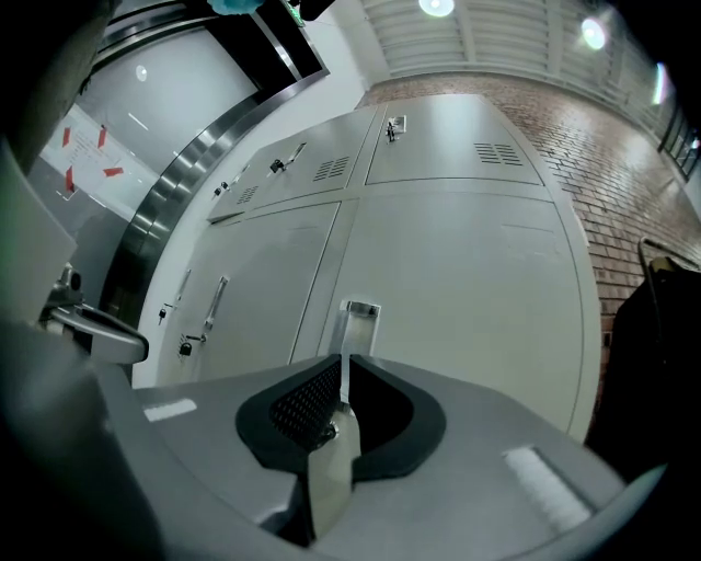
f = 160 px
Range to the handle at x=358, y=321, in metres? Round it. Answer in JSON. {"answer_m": 0.15}
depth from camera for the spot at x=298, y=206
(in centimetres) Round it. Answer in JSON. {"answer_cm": 28}
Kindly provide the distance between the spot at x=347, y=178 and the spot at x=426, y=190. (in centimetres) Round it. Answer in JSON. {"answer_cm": 14}
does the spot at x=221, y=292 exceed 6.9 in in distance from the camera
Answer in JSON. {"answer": true}
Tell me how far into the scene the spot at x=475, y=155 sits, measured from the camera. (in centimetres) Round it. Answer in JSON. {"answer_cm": 17}
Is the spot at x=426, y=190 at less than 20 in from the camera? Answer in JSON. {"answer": true}
